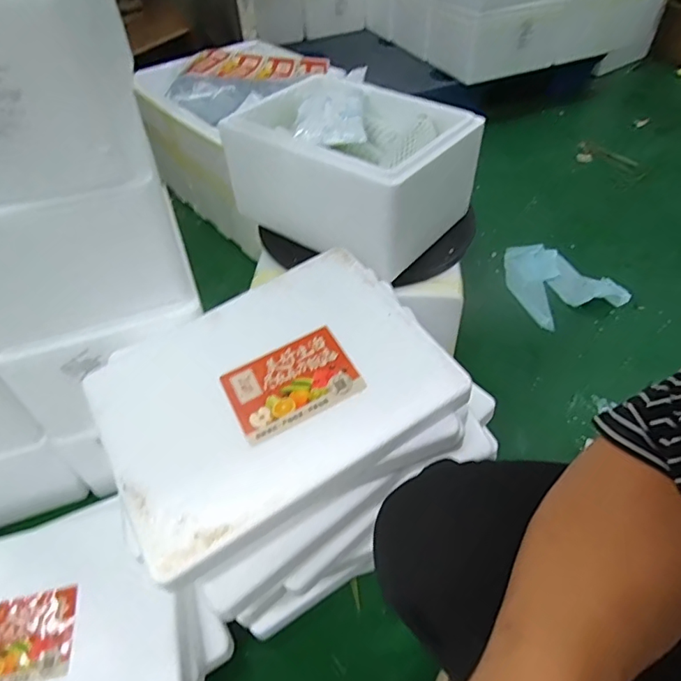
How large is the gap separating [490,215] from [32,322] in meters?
1.114

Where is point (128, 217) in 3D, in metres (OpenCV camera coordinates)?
(-0.235, -0.136, 0.559)

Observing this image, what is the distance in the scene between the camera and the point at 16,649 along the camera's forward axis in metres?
0.574

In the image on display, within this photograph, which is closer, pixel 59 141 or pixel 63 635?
pixel 59 141

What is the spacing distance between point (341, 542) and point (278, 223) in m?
0.535

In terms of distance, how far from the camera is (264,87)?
3.802ft

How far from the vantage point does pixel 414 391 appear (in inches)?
20.23

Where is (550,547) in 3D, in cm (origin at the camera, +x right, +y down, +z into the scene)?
(11.9, 11.8, 28.8)

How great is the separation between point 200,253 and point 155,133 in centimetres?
33.0

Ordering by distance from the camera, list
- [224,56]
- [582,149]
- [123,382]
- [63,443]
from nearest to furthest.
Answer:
[123,382] < [63,443] < [224,56] < [582,149]

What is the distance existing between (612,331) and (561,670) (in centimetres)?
95.5

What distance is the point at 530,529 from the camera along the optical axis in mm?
301

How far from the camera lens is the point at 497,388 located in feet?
3.164

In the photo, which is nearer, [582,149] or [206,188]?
[206,188]

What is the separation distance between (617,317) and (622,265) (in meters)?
0.232

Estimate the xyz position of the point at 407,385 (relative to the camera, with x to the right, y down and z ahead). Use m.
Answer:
(0.068, 0.046, 0.518)

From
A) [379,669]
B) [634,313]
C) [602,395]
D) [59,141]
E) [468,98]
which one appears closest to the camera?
[59,141]

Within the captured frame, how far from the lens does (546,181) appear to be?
4.939 ft

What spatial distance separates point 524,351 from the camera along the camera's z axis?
3.434ft

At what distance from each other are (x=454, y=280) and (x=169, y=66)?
1.106 meters

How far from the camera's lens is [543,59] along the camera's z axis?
5.606ft

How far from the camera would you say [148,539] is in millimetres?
442

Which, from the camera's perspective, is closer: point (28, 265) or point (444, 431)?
point (444, 431)
